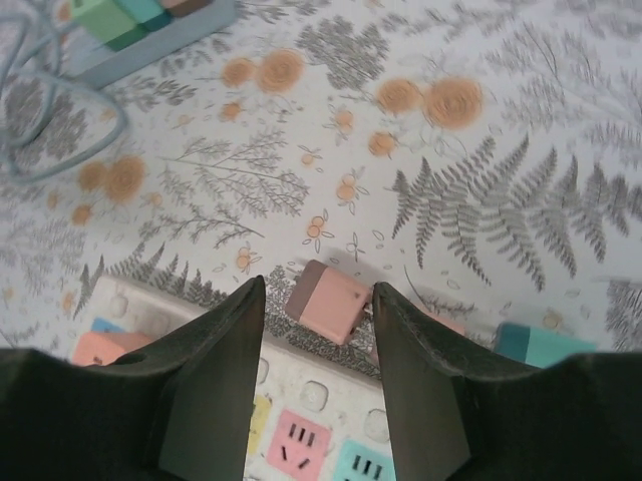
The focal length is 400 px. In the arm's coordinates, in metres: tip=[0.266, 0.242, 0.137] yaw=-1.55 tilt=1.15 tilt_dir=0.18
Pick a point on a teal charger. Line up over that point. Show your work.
Teal charger: pixel (540, 348)
Going straight down, the gripper lands at: (383, 312)
Offset right in the image ≈ 0.088 m
Offset up in the image ≈ -0.022 m
Image right, in the arm's axes = (cos(yaw), sin(yaw)) = (cos(-1.55), sin(-1.55)) = (0.021, -1.000)
Image up, in the arm's axes = (-sin(yaw), cos(yaw)) = (1.000, 0.021)
Move = offset right × image right + offset up × image up = 0.088 × (0.021, -1.000) + (-0.022) × (1.000, 0.021) = (-0.020, -0.088) m
Target = tip + move = (0.266, 0.242) + (-0.020, -0.088) = (0.246, 0.154) m
Distance to move = √((-0.020)² + (-0.088)²) = 0.090 m
Lined up already (within 0.02 m)? 0.090 ≥ 0.02, so no
